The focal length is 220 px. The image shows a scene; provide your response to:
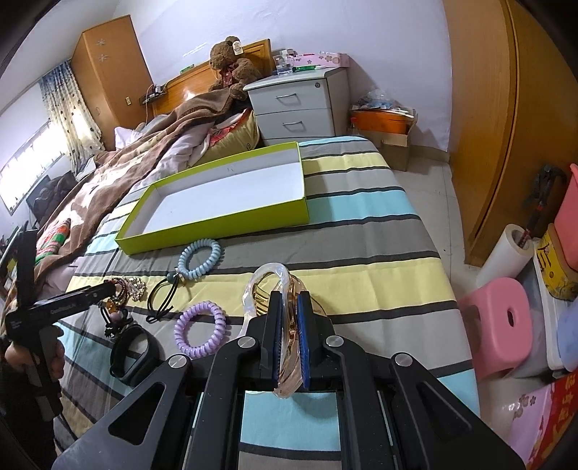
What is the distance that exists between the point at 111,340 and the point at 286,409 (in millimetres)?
196

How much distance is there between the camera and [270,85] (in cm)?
81.7

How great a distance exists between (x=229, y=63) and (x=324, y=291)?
1328 mm

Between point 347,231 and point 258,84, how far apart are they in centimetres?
97.1

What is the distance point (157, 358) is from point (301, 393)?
134mm

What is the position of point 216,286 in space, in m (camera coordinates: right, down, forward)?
(-0.069, 0.042, 0.206)

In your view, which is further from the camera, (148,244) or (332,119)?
(332,119)

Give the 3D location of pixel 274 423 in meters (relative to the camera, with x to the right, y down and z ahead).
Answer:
(-0.009, 0.124, 0.115)

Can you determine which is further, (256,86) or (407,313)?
(256,86)

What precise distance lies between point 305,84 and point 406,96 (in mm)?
657

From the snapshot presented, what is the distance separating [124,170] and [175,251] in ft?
3.314

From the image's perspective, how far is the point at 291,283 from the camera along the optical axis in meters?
0.134

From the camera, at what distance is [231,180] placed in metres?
0.337

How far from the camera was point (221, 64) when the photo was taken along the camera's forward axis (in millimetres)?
909

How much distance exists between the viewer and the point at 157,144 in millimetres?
940

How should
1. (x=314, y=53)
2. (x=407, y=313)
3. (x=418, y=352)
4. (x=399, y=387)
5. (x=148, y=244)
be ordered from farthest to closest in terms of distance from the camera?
1. (x=314, y=53)
2. (x=148, y=244)
3. (x=407, y=313)
4. (x=418, y=352)
5. (x=399, y=387)

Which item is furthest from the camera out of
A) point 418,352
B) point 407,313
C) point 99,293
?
point 99,293

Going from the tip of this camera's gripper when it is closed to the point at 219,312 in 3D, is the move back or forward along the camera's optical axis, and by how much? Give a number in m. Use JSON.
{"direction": "forward", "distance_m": 0.051}

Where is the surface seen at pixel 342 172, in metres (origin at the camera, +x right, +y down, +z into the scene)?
(0.075, -0.096, 0.289)

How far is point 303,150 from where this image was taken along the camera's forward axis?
0.359m

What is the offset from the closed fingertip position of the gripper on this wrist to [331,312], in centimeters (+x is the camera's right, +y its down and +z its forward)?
(3.3, 1.8, 3.6)

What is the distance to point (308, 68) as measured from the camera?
0.885 m

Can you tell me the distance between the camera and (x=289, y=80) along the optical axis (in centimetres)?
77.2

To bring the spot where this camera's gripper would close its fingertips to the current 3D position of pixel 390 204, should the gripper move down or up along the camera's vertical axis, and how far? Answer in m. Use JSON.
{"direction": "up", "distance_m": 0.080}

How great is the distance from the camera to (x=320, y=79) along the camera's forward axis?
28.49 inches

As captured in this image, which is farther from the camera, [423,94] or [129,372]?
[423,94]

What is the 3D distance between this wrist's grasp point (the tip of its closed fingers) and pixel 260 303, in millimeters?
24
